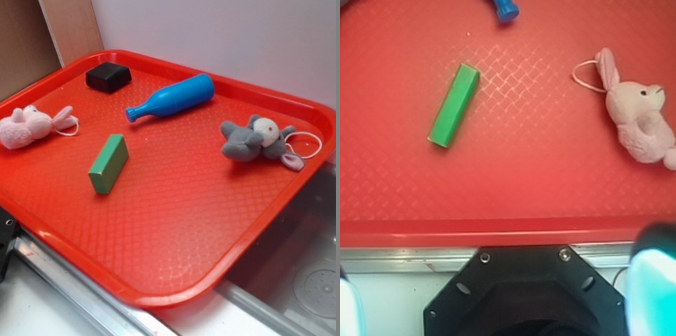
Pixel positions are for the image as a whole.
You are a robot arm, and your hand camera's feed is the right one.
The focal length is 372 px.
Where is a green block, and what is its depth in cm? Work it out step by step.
Location: (454, 105)
Opposite edges: (437, 145), (472, 67)
Apparent span = √((472 - 437)² + (145 - 67)²) = 85 px
Physical span ≈ 6.0 cm
Distance = focal length × physical span / apparent span = 372 × 6.0 / 85 = 26.3 cm
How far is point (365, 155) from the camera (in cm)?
27.8
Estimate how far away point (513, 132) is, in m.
0.28
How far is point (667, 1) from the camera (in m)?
0.30
